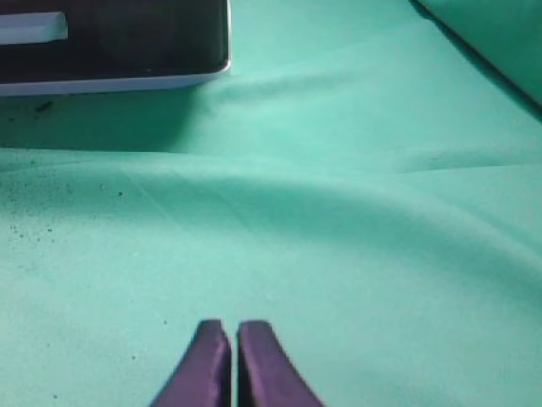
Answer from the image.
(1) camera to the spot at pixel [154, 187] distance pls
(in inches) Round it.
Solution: 14 inches, roughly.
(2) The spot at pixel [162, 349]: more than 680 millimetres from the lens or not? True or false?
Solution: false
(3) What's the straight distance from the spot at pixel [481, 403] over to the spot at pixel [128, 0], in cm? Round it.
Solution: Looks like 31 centimetres.
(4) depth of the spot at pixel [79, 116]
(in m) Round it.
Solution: Roughly 0.43 metres from the viewpoint.
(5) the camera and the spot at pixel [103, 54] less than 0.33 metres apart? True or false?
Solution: false
